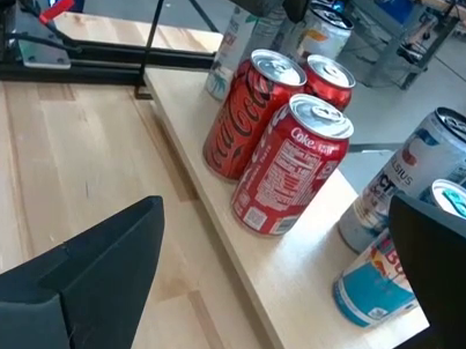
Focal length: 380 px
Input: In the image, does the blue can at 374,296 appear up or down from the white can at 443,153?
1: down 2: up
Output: 1
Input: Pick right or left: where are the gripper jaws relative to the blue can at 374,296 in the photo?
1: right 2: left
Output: 2
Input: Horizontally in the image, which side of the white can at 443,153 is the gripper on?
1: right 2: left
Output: 2
